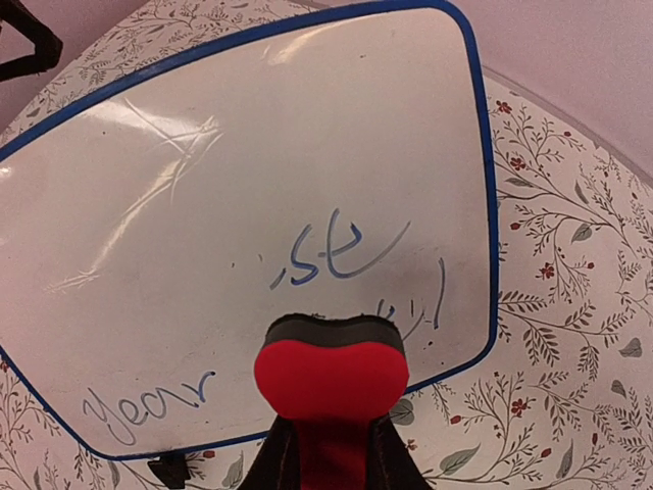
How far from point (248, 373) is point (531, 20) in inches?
16.32

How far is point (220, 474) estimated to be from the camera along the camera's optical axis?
0.203m

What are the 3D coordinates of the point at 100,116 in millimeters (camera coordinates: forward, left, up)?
(109, 89, 49)

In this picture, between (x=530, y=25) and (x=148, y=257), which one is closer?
(x=148, y=257)

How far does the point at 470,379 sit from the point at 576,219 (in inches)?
7.11

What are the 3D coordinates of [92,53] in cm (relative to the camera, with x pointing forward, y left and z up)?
(41.5, 38.1, 30.6)

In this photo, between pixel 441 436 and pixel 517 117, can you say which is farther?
pixel 517 117

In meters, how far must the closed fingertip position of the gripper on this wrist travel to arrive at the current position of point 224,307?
0.081

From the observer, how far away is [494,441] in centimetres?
20.3

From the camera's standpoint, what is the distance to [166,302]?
14.7cm

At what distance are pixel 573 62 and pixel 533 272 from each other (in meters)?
0.243

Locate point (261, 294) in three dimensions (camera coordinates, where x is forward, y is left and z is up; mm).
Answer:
(155, 30, -23)

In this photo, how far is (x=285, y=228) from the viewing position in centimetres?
14.4

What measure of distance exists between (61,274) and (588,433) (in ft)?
1.202

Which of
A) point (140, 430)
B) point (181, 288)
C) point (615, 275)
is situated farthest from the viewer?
point (615, 275)

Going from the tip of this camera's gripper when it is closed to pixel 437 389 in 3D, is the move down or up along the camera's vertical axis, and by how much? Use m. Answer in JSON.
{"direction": "down", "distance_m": 0.050}

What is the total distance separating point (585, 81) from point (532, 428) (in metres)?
0.354

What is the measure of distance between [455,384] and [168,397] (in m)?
0.189

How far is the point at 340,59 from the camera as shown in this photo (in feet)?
0.395

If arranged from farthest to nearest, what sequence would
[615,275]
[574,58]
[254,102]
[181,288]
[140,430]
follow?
1. [574,58]
2. [615,275]
3. [140,430]
4. [181,288]
5. [254,102]

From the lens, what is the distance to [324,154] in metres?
0.135

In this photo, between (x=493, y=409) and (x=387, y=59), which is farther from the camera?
(x=493, y=409)

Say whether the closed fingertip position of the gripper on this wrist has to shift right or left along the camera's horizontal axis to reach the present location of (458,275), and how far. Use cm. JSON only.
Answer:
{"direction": "right", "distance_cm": 6.7}

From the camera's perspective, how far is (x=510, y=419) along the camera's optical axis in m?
0.208

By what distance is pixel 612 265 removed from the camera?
0.810ft

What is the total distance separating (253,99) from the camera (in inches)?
4.76

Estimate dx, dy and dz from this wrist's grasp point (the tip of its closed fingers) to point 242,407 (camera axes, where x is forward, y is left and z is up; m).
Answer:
(0.090, 0.051, -0.043)
